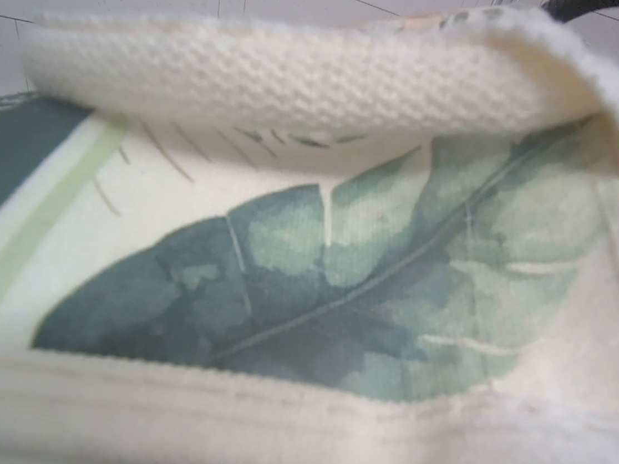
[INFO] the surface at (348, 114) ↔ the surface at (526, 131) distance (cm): 3.0
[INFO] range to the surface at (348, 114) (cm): 6.6
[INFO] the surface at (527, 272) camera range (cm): 5.6
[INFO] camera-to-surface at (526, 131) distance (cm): 6.2
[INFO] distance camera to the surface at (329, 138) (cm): 7.1
